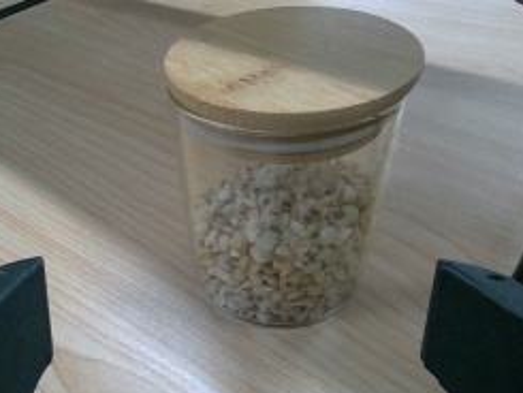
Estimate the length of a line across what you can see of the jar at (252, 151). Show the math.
Actual size ≈ 6.0 cm
Edges: (180, 130), (383, 189)
Size in the image = √((383 − 180)² + (189 − 130)²) = 211 px
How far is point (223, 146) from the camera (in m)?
0.11
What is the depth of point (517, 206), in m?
0.19
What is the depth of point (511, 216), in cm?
18.9
